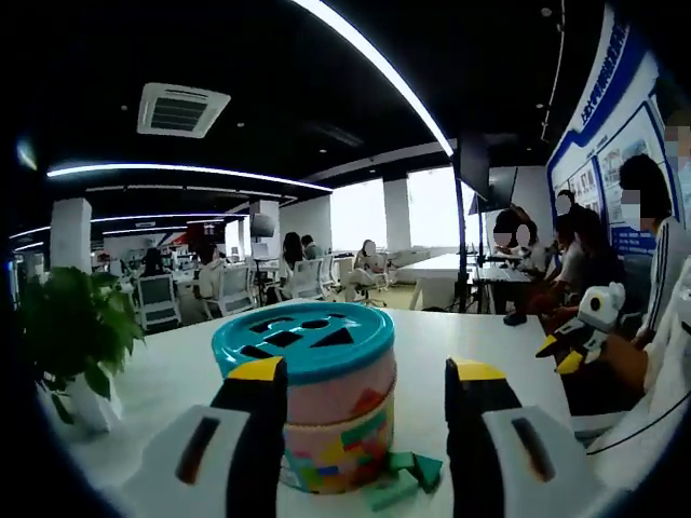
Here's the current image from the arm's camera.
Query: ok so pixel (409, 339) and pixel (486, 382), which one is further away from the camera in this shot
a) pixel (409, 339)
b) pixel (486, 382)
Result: a)
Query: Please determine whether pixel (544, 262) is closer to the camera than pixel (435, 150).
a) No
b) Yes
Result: b)
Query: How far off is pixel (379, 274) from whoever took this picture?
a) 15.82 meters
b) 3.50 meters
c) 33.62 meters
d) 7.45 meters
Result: b)
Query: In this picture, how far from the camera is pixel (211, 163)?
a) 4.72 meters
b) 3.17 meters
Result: b)
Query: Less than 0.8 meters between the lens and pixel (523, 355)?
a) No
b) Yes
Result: b)
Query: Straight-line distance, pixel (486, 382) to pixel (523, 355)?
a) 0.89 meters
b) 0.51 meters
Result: b)
